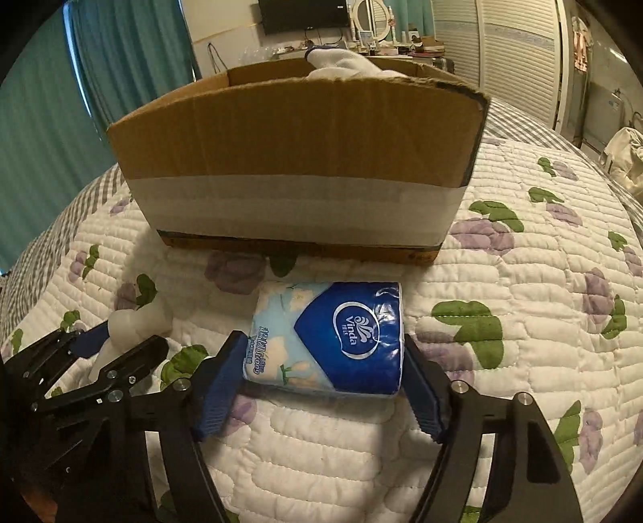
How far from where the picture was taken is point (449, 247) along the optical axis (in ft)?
0.486

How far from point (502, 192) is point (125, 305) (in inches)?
13.45

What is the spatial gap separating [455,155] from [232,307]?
0.142 m

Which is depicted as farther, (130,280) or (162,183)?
(130,280)

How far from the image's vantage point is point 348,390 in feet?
0.302

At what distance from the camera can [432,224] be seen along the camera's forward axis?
0.392 feet

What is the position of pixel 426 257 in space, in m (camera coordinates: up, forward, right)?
(0.008, 0.141, 0.064)

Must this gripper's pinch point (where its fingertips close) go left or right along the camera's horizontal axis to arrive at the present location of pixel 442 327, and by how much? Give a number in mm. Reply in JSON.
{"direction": "right", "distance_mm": 61}

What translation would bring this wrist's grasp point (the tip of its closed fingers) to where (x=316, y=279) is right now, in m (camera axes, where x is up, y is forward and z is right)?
(0.031, 0.018, -0.004)

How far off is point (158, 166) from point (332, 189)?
9.8cm

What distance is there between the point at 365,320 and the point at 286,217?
0.217ft

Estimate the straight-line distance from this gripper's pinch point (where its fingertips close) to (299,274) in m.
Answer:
0.043

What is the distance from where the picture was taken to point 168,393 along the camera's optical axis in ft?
0.223

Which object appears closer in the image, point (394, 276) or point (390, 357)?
point (390, 357)

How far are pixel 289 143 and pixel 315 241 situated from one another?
6.1 cm

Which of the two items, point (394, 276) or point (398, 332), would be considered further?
point (394, 276)

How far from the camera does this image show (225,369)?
87 millimetres

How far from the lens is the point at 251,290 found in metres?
0.146

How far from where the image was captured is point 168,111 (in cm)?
8.2

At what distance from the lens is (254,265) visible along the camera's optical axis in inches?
6.18

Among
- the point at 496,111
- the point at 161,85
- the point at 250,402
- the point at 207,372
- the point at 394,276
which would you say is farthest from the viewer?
the point at 161,85

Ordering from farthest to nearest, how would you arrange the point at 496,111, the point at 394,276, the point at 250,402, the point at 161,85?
the point at 161,85, the point at 496,111, the point at 394,276, the point at 250,402

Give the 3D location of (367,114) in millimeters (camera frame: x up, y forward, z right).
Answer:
(59, 80, 18)

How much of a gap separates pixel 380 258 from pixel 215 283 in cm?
10.6

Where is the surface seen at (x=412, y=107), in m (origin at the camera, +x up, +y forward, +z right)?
(0.062, 0.074, 0.034)

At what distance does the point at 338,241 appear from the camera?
0.451ft

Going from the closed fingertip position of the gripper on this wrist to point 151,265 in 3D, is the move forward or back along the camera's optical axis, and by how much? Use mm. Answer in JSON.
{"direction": "forward", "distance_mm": 45}
